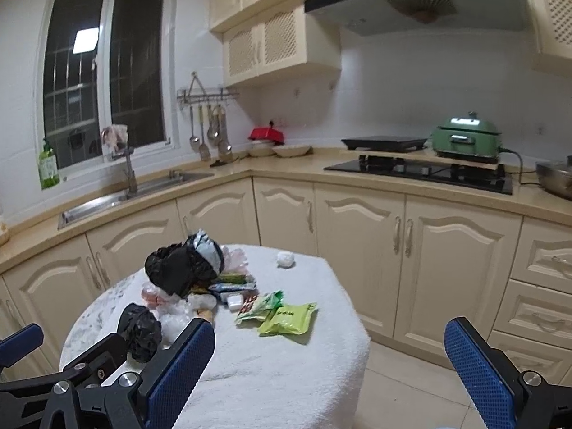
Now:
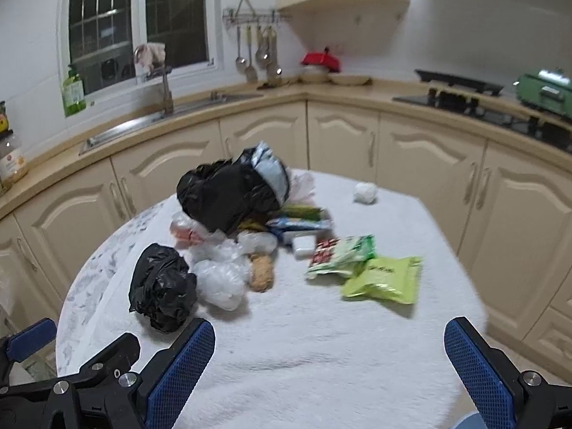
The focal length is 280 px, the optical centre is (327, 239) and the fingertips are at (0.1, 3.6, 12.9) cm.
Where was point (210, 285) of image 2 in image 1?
[170, 329]
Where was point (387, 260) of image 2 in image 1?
[291, 307]
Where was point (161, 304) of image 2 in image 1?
[139, 340]
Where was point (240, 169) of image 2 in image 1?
[186, 250]
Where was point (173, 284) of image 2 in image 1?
[146, 326]
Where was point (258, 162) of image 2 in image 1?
[198, 244]
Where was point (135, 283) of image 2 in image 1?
[120, 329]
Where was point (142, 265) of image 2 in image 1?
[124, 317]
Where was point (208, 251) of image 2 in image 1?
[169, 308]
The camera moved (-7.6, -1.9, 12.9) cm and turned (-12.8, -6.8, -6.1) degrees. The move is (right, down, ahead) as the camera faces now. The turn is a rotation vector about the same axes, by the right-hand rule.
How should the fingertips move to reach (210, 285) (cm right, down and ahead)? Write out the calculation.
In image 1: (170, 329)
Lens distortion: too large to triangulate
Estimated depth ≈ 24.9 cm
Right of the camera ≈ -11.2 cm
Down from the camera ≈ 4.4 cm
From the fingertips = (right, down, depth) − fingertips = (-11.2, 4.4, 24.9) − (0.1, 3.6, 12.9) = (-11.3, 0.8, 12.0) cm
Would the fingertips close on that exact spot? no
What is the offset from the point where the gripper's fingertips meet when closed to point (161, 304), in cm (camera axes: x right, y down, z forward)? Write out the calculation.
In image 1: (139, 340)
Lens distortion: too large to triangulate
Estimated depth ≈ 20.9 cm
Right of the camera ≈ -14.6 cm
Down from the camera ≈ 5.7 cm
From the fingertips = (right, down, depth) − fingertips = (-14.6, 5.7, 20.9) − (0.1, 3.6, 12.9) = (-14.7, 2.1, 8.0) cm
Would the fingertips close on that exact spot? no
